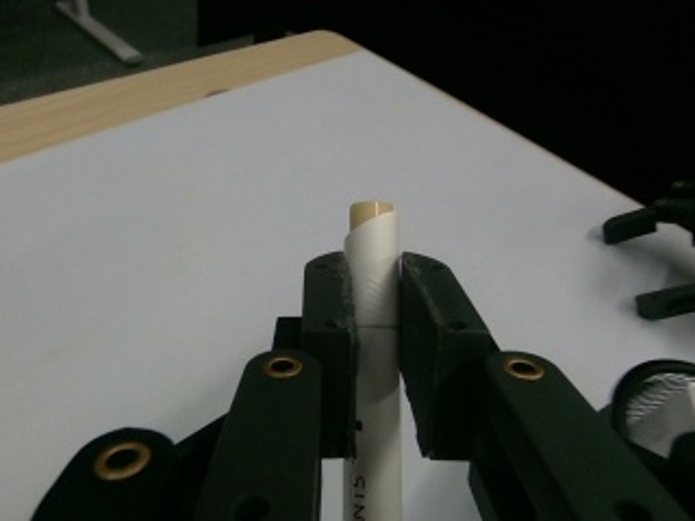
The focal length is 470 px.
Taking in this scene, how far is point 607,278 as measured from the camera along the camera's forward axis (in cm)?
37.4

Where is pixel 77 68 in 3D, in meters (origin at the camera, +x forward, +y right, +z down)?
(1.586, -0.934, -0.664)

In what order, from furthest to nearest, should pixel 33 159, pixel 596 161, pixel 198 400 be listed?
1. pixel 596 161
2. pixel 33 159
3. pixel 198 400

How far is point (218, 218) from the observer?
1.042 ft

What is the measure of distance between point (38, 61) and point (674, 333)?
1.92 m

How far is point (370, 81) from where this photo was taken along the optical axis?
1.673 ft

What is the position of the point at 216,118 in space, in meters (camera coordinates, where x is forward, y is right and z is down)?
(0.397, -0.112, -0.121)

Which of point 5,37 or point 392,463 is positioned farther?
point 5,37

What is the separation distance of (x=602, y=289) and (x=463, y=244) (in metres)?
0.11

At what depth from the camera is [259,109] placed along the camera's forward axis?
0.42 m

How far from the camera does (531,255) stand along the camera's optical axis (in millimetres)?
373

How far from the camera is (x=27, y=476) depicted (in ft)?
0.62

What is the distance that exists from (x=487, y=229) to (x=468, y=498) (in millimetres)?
215

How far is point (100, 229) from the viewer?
28.7cm

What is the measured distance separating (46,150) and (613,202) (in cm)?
48.5

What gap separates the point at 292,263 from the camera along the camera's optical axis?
0.31 meters

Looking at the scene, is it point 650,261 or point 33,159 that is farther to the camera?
point 650,261
